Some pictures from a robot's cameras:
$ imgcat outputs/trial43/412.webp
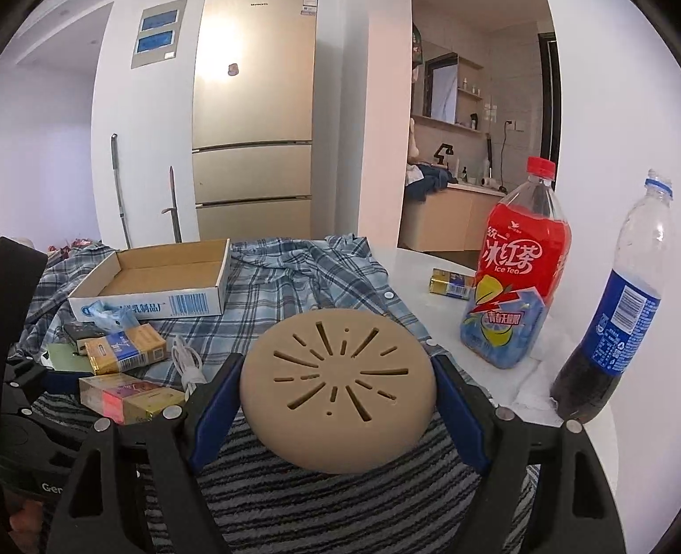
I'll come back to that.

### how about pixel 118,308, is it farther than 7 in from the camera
Yep

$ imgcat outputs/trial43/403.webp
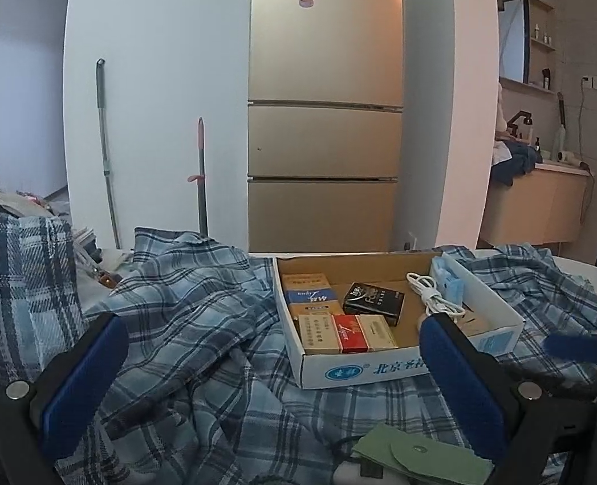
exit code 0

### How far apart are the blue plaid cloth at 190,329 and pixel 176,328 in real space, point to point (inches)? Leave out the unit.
0.6

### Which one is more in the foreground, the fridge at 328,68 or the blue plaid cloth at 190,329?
blue plaid cloth

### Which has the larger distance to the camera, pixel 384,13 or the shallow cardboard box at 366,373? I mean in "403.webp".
pixel 384,13

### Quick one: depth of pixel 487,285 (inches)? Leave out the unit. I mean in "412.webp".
9.6

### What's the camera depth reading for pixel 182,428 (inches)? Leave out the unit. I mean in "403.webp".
7.9

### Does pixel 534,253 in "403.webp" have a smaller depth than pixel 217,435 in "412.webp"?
Nope

